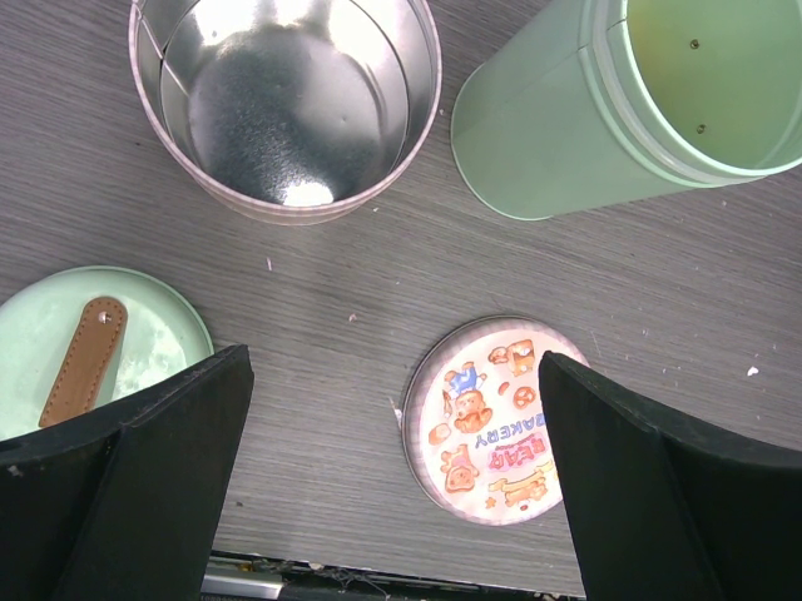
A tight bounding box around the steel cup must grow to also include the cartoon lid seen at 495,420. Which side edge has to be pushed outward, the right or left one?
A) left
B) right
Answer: B
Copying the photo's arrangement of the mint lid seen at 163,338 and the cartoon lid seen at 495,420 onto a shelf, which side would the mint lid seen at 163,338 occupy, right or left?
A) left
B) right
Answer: A
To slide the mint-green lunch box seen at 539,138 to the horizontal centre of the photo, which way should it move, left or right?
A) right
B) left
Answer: B
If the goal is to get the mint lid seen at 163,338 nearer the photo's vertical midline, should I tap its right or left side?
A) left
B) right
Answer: A
